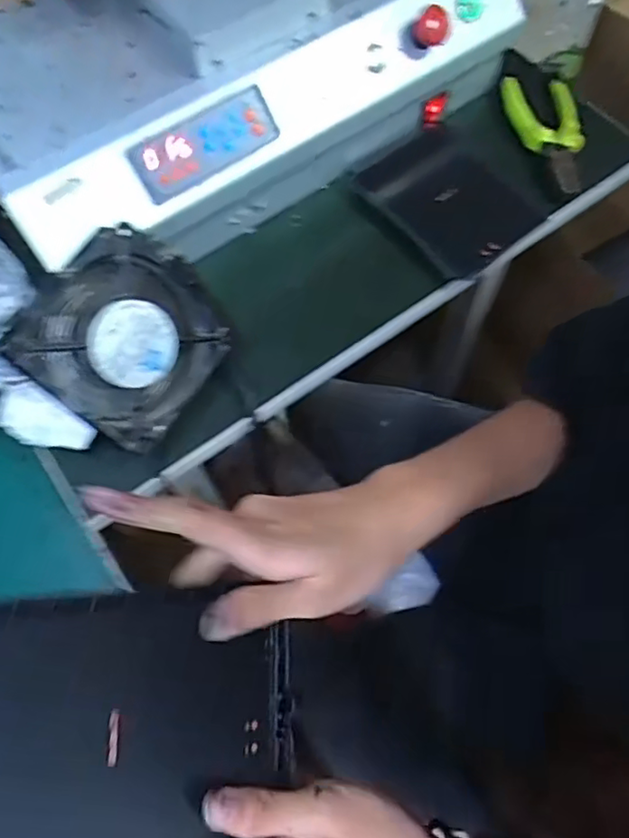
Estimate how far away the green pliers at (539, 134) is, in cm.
55.7
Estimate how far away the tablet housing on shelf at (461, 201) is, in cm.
54.0
